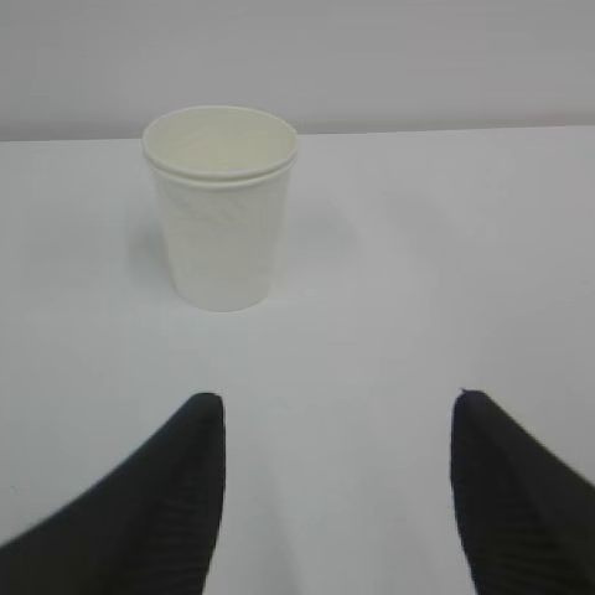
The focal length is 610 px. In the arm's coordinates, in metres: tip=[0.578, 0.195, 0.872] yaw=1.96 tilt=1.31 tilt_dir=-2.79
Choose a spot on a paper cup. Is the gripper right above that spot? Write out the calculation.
Paper cup: at (222, 205)
Going straight down, the gripper lands: below the image
Offset right in the image: about -0.044 m
Offset up in the image: about 0.154 m
Image right, in the arm's axes = (cos(yaw), sin(yaw)) = (cos(1.96), sin(1.96)) = (-0.379, 0.925)
Image up, in the arm's axes = (-sin(yaw), cos(yaw)) = (-0.925, -0.379)
Move = offset right * image right + offset up * image up = -0.044 * (-0.379, 0.925) + 0.154 * (-0.925, -0.379) = (-0.126, -0.099) m
Goal = tip + move = (0.578, 0.195) + (-0.126, -0.099) = (0.452, 0.096) m
Distance to move = sqrt((-0.126)^2 + (-0.099)^2) = 0.160 m
Lined up (within 0.02 m)? 0.160 >= 0.02, so no
